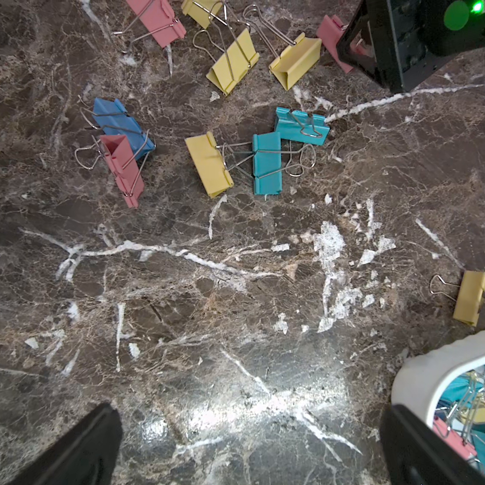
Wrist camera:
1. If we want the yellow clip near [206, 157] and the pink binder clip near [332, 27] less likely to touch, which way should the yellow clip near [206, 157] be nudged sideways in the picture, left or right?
Left
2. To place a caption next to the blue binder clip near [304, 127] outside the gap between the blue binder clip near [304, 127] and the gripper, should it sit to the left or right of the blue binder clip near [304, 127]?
Right
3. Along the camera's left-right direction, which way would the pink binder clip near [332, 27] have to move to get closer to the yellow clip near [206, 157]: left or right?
Left
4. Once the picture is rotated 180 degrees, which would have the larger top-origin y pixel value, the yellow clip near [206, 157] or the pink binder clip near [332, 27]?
The pink binder clip
